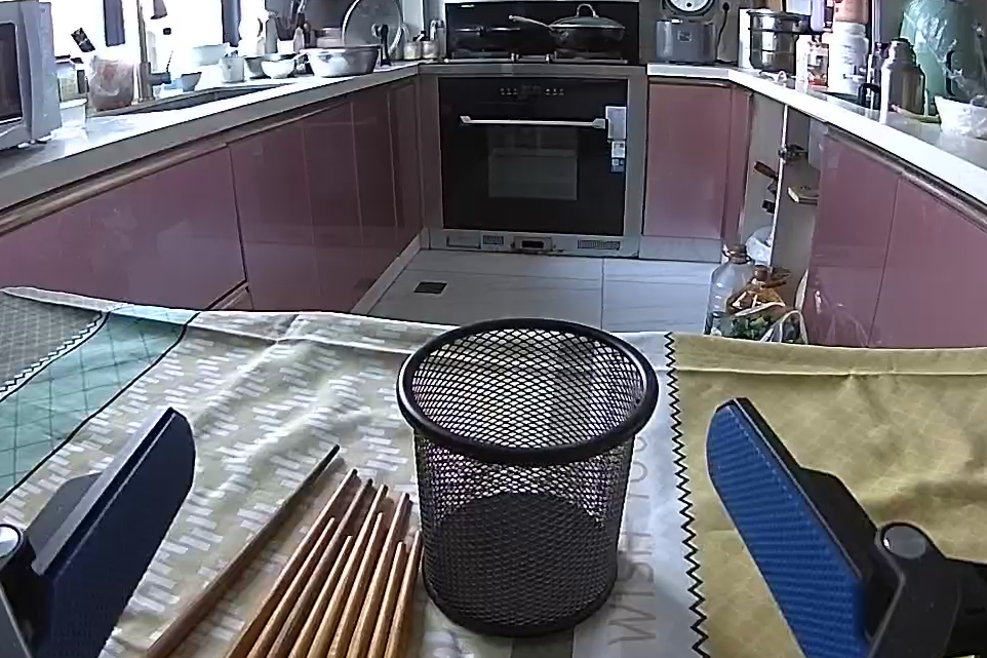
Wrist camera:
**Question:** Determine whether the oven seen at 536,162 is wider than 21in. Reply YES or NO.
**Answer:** YES

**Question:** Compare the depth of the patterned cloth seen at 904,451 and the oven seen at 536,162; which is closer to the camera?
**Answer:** the patterned cloth

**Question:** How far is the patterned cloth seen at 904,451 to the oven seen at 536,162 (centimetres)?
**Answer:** 227.7cm

